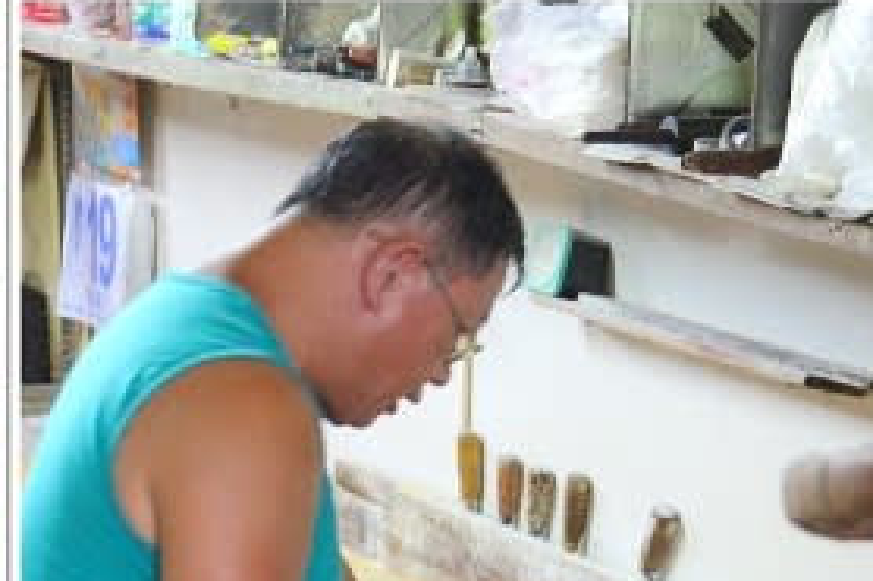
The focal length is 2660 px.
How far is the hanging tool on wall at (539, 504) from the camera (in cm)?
513.3
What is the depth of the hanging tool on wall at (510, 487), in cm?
523.0
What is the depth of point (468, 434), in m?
5.39
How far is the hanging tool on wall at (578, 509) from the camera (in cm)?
501.6
